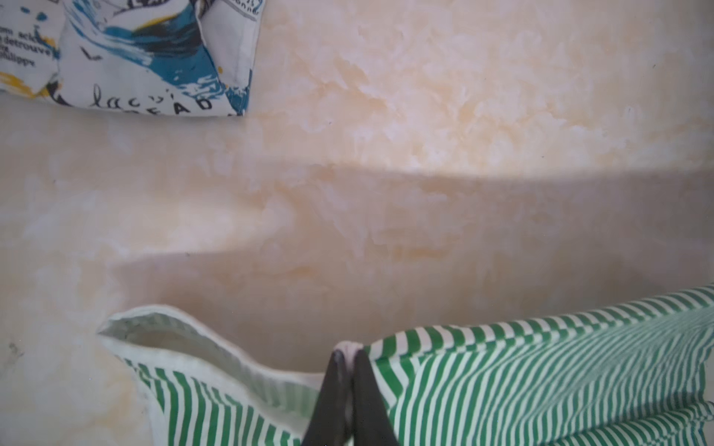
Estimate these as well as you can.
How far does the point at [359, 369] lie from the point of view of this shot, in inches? 3.2in
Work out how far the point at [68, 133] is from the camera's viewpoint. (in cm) 16.1cm
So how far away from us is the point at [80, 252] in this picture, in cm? 16.6cm
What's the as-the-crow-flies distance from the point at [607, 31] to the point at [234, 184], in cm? 34.2cm
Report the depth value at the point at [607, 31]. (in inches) 8.7in
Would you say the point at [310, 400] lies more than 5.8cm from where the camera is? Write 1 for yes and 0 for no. 1
